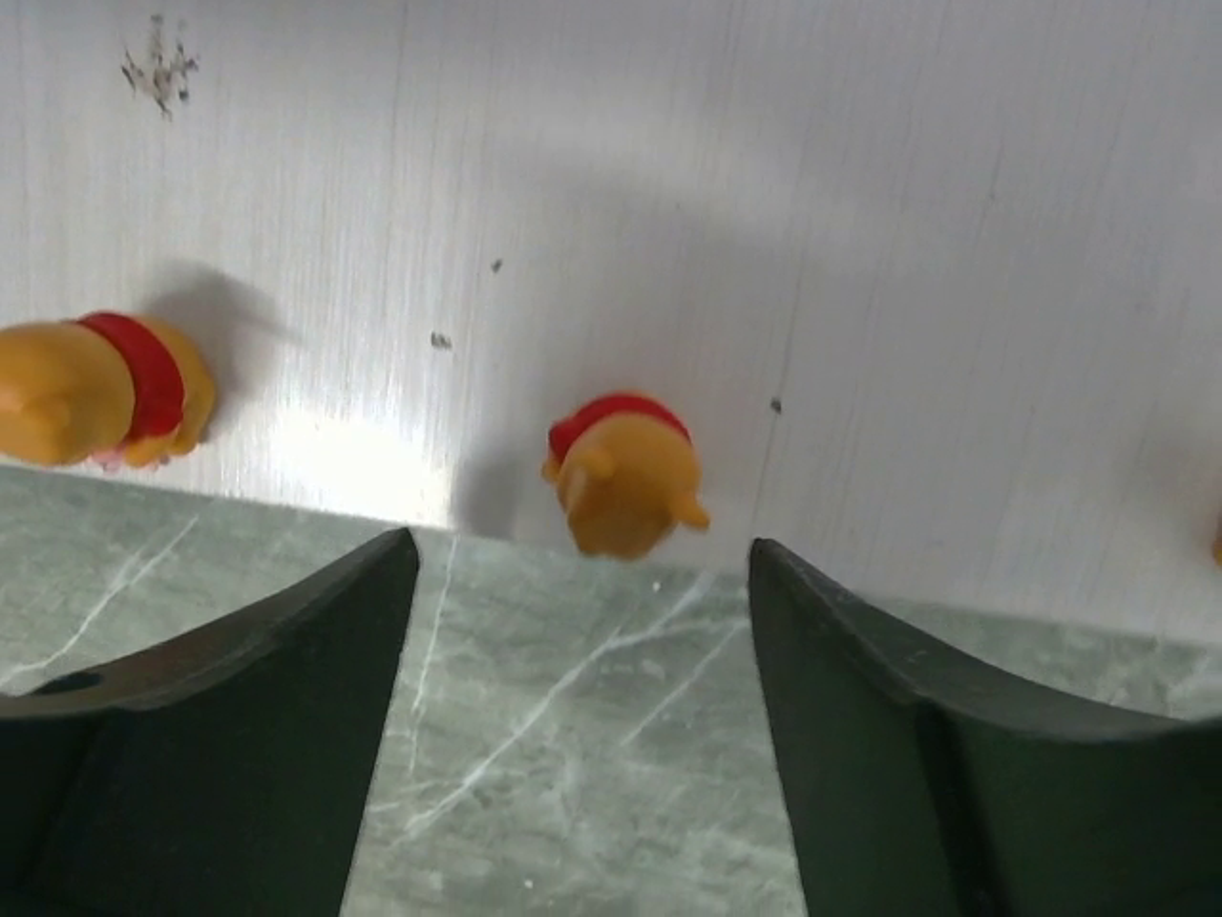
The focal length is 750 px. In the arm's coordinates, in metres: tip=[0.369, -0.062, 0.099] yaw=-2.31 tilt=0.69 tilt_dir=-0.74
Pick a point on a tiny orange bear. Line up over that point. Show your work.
Tiny orange bear: pixel (621, 467)
Where the gripper would land: (583, 521)
Gap right in the picture ≈ 0.008 m
Gap up in the picture ≈ 0.022 m
Picture right, in the arm's axes = (cos(yaw), sin(yaw)) = (cos(-2.31), sin(-2.31)) = (-0.674, -0.739)
Picture up, in the arm's axes = (-sin(yaw), cos(yaw)) = (0.739, -0.674)
Move = gap right × picture right + gap up × picture up = 0.008 × (-0.674, -0.739) + 0.022 × (0.739, -0.674) = (0.011, -0.021) m
New position = tip + move = (0.369, -0.062) + (0.011, -0.021) = (0.380, -0.083) m
Distance to move = √(0.011² + (-0.021)²) = 0.024 m
Lined up before the move (within 0.02 m)? 0.024 ≥ 0.02, so no
